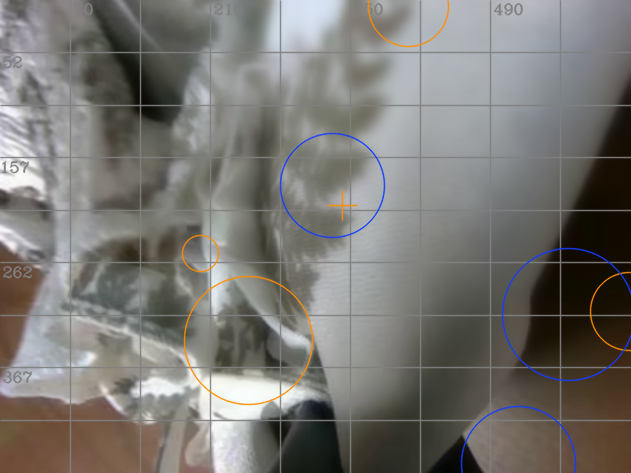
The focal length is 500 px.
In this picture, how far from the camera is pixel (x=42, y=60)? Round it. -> Approx. 21 cm
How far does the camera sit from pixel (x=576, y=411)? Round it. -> Approx. 19 cm
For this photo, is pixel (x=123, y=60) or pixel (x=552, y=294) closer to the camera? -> Pixel (x=552, y=294)
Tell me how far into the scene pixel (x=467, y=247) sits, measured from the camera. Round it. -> Approx. 7 cm
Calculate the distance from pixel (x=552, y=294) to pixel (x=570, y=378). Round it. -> Approx. 4 cm
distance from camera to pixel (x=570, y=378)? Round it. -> Approx. 19 cm
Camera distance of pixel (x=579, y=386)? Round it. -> Approx. 19 cm
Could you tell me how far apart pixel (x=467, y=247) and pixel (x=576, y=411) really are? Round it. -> Approx. 16 cm
